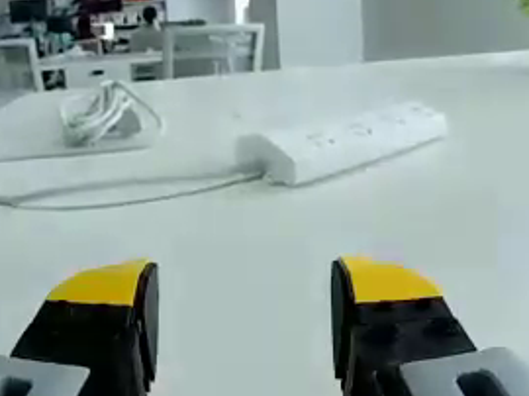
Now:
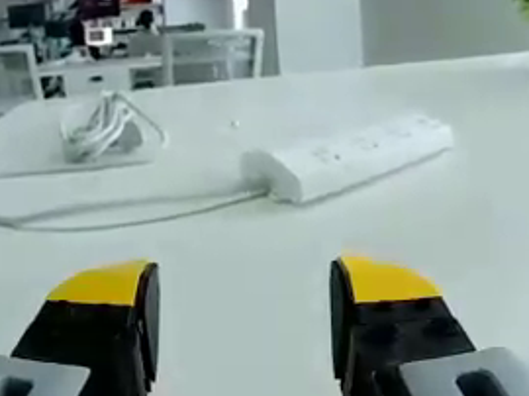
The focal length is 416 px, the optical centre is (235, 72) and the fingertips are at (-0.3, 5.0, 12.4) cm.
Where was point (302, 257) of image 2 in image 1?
[299, 240]
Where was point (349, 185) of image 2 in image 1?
[343, 168]
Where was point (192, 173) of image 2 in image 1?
[189, 158]
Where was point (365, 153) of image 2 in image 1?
[359, 139]
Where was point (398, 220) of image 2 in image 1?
[393, 204]
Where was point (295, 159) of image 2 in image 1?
[290, 142]
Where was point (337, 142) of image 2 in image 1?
[332, 127]
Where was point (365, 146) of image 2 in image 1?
[359, 131]
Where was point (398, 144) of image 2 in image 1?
[392, 130]
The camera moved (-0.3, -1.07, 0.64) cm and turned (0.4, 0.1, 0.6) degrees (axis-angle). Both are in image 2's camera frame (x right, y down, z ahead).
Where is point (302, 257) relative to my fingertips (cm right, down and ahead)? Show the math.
Match in image 1: (299, 240)
Lens distortion: too large to triangulate
Estimated depth ≈ 22.6 cm
Right of the camera ≈ 4.0 cm
Down from the camera ≈ 10.9 cm
Offset = (right, down, depth) - fingertips = (4.0, 10.9, 22.6) - (-0.3, 5.0, 12.4) = (4.3, 5.9, 10.2) cm
Between the fingers? no
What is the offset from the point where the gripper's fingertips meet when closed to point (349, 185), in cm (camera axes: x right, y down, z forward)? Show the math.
Match in image 1: (343, 168)
Lens distortion: too large to triangulate
Estimated depth ≈ 31.5 cm
Right of the camera ≈ 9.1 cm
Down from the camera ≈ 9.0 cm
Offset = (right, down, depth) - fingertips = (9.1, 9.0, 31.5) - (-0.3, 5.0, 12.4) = (9.4, 4.0, 19.1) cm
Between the fingers? no
